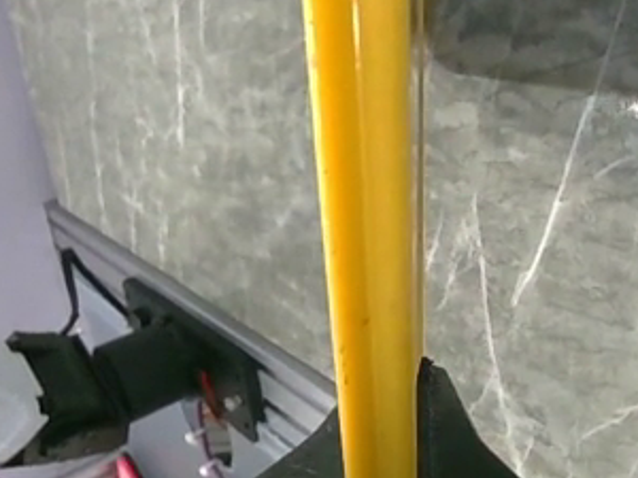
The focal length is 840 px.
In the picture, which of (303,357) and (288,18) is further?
(303,357)

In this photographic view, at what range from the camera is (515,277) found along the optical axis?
33.1 cm

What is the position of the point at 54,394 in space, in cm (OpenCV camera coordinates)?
(-17.0, 10.2, 56.9)

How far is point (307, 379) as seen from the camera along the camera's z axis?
517 mm

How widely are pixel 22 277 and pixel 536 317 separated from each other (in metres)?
0.674

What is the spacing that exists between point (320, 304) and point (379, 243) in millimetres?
406

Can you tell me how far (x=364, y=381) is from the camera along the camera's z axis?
0.262 feet

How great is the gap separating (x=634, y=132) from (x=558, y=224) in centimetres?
5.3

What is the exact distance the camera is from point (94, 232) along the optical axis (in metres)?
0.783

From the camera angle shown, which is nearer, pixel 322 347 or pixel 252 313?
pixel 322 347

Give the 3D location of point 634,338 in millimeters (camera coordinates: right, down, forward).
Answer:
(114, 36, 288)

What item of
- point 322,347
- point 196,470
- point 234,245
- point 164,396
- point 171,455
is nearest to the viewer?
point 322,347

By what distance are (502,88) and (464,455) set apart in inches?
9.06

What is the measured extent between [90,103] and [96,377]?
0.710 feet

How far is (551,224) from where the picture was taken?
306mm

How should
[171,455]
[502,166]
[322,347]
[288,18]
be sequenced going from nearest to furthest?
[502,166]
[288,18]
[322,347]
[171,455]

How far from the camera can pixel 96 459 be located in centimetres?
96.1

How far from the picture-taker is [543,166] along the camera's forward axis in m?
0.300

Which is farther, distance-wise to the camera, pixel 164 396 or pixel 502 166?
pixel 164 396

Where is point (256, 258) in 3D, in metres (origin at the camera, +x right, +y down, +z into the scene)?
(-0.037, 0.012, 0.524)

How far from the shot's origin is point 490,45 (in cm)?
30.5

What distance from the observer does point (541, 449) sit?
0.352m

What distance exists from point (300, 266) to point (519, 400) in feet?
0.553
